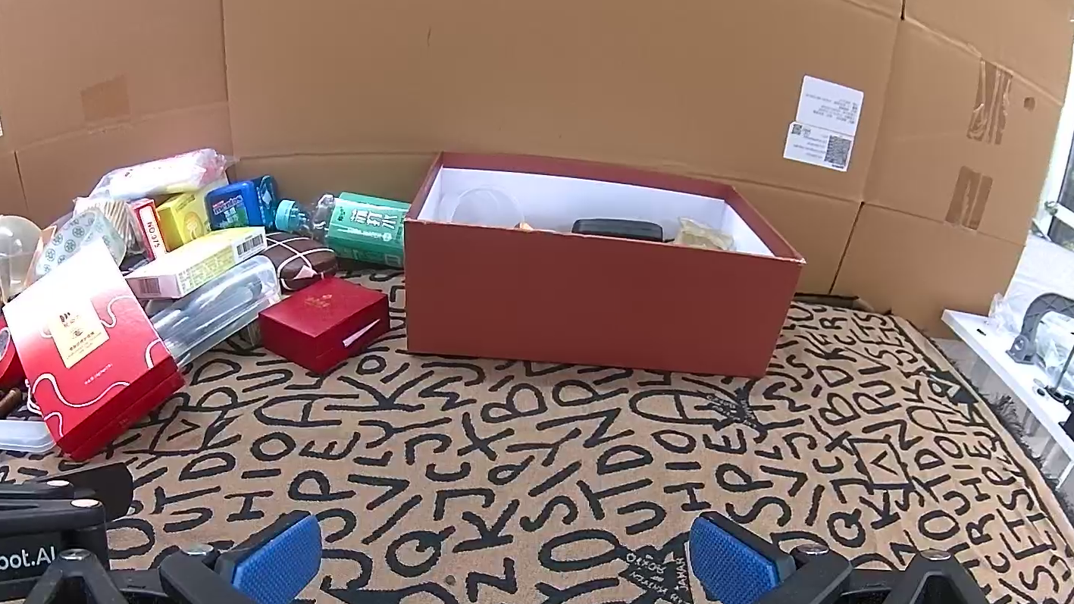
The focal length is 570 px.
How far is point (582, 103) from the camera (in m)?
0.480
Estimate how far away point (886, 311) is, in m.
0.602
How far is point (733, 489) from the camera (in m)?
0.329
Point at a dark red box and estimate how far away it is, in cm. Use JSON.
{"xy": [334, 317], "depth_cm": 40.8}
